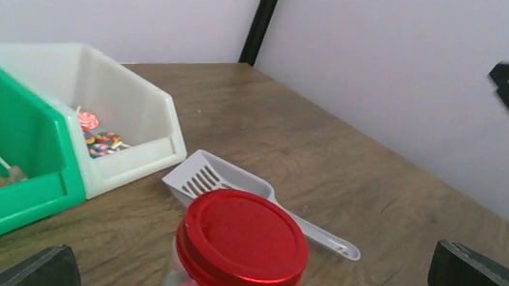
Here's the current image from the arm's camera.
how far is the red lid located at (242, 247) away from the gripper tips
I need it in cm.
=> 7.9
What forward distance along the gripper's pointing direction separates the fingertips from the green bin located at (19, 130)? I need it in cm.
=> 20.7
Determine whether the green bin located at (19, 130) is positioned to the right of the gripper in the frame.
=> no
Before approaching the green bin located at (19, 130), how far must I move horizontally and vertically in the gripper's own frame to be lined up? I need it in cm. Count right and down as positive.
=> [-19.0, 5.9]
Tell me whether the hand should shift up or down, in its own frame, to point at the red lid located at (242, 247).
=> down
